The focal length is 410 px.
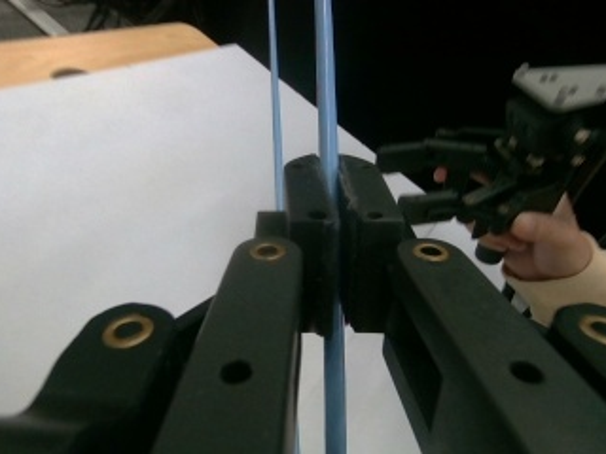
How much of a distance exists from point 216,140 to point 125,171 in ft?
0.374

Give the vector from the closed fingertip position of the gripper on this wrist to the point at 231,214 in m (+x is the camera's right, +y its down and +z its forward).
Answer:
(-0.072, -0.007, 0.285)

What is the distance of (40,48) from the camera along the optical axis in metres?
0.466

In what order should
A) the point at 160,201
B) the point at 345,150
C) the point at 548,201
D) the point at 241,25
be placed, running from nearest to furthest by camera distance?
1. the point at 548,201
2. the point at 160,201
3. the point at 345,150
4. the point at 241,25

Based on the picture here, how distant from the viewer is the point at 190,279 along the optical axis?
0.330 meters

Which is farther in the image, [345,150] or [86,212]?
[345,150]

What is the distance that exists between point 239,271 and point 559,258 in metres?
0.331

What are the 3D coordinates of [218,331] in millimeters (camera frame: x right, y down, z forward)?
(-12, 15, 59)

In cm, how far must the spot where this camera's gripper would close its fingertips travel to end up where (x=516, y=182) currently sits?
24.2

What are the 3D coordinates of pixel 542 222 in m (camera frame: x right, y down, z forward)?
(0.176, -0.003, 0.303)

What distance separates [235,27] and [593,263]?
4.477ft

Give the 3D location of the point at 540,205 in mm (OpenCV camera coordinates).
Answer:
(172, -16, 298)

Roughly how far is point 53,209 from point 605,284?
0.444 m

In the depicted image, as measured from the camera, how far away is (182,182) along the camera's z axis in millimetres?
395

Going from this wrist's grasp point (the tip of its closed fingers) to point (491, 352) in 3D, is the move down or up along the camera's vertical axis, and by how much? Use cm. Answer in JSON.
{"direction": "down", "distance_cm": 2.2}

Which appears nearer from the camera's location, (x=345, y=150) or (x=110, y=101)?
(x=110, y=101)

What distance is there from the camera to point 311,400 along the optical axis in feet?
0.998

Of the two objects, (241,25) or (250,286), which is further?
(241,25)

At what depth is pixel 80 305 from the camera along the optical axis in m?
0.281

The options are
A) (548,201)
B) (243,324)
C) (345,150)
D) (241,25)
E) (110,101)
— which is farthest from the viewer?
(241,25)

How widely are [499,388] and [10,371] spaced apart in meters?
0.281

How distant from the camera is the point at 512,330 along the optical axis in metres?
0.059

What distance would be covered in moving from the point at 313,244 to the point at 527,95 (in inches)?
11.38

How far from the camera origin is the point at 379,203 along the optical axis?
92 mm

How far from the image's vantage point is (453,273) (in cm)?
7.2

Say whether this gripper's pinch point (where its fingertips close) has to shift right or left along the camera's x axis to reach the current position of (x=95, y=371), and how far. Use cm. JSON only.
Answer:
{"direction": "left", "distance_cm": 3.1}

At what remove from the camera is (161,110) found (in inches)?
17.77
